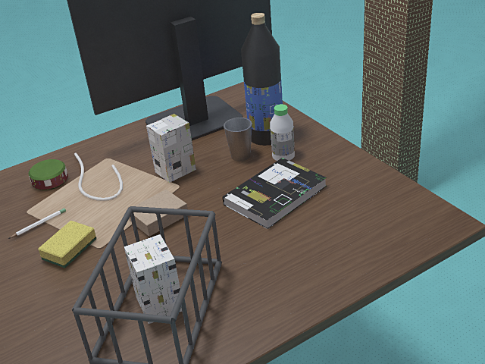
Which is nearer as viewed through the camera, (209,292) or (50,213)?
(209,292)

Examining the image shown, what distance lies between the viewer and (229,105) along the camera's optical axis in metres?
1.75

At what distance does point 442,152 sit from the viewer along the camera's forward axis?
9.623ft

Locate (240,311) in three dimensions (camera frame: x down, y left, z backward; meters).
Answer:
(0.226, 0.003, -1.152)

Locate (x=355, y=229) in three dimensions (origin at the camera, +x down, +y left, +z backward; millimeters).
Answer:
(94, -224, -1307)

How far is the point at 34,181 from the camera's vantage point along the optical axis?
1.50 m

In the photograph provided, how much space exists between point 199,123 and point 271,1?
10.495 feet

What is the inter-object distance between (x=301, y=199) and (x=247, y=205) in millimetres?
118

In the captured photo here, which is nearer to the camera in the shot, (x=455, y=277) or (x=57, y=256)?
(x=57, y=256)

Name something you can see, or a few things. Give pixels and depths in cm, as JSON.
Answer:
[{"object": "pencil", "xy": [39, 223], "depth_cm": 139.6}, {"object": "book", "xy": [274, 192], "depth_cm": 139.3}]

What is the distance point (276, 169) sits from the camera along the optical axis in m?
1.46

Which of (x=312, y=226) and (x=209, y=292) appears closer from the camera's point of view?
(x=209, y=292)

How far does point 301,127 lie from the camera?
164.6cm

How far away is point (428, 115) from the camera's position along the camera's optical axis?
10.504 ft

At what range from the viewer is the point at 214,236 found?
3.971 ft

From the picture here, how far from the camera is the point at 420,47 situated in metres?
2.26

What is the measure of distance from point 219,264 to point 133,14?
62.4 centimetres

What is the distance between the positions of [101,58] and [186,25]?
214mm
